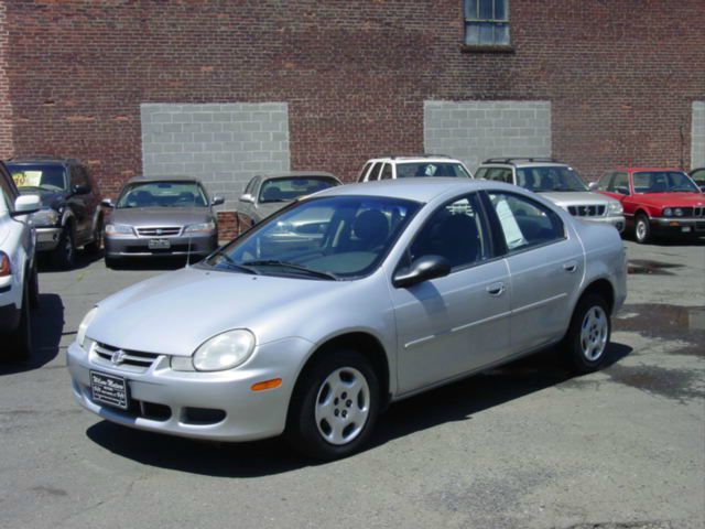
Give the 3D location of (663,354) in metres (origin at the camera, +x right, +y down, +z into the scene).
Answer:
(2.77, 0.80, 7.96)

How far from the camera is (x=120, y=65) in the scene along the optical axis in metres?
19.6

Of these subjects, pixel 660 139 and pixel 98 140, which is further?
pixel 660 139

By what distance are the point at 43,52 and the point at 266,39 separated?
4.82 m

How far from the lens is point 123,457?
17.2 feet

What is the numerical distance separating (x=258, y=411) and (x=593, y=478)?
74.1 inches

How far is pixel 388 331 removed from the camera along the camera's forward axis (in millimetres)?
5375

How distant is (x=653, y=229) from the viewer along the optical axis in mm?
17422

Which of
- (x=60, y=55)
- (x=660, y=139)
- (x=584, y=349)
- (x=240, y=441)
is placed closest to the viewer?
(x=240, y=441)

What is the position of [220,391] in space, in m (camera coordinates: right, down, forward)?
(-0.70, 0.67, 4.73)

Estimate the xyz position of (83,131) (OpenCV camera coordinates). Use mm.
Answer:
(-5903, -2909, 19609)

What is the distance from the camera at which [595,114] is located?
22.7m

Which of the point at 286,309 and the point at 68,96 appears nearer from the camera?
the point at 286,309

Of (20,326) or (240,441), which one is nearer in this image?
(240,441)

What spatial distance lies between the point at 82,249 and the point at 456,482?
14.2 metres

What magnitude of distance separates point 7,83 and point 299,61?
20.8 feet

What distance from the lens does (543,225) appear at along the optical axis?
691 cm

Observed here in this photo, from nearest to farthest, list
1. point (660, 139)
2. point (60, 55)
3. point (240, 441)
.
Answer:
point (240, 441), point (60, 55), point (660, 139)

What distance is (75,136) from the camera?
19.6 metres

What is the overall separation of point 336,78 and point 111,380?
16.5 metres

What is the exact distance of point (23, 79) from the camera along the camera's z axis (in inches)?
755

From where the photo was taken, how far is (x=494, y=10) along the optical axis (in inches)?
860

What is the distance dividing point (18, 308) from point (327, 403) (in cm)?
340
